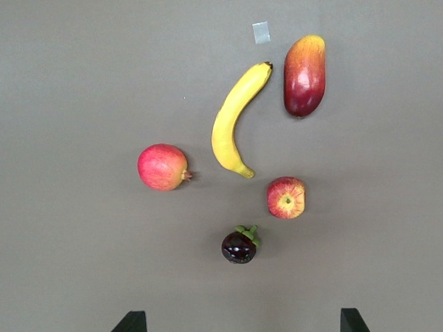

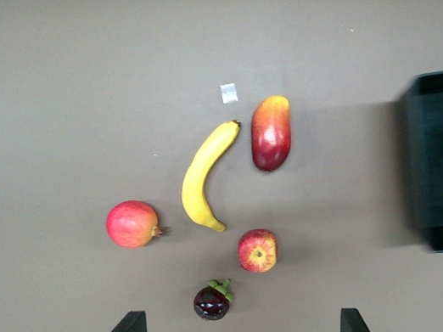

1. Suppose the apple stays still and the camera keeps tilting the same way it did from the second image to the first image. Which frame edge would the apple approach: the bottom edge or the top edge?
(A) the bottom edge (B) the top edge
(B)
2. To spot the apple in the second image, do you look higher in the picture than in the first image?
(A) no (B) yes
(A)
